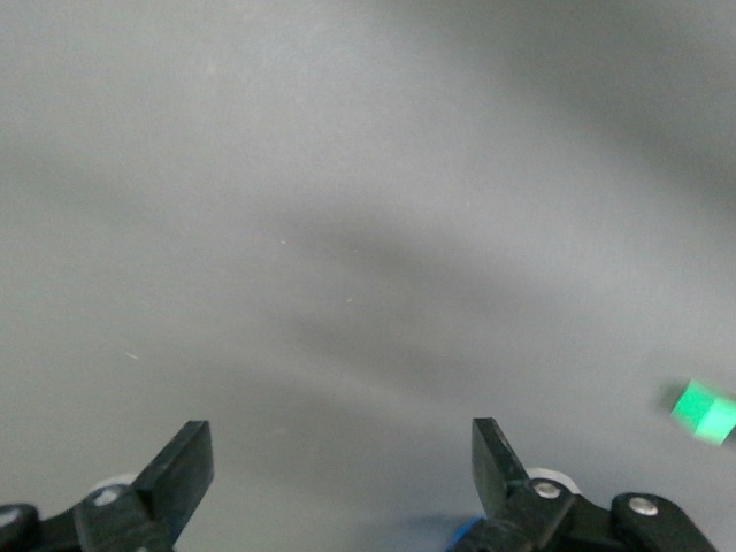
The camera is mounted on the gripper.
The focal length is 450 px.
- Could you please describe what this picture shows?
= The picture shows a plain grey surface with a small bright green block at the right edge, a bit of something blue near the bottom, and two black gripper fingers reaching in from below.
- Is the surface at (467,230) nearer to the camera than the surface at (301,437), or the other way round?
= surface at (467,230)
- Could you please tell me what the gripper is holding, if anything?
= Nothing between its fingers.
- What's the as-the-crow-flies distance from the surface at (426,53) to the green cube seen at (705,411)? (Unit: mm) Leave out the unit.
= 442
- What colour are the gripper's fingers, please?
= The gripper's fingers are black.
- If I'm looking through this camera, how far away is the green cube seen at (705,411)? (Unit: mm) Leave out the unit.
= 449
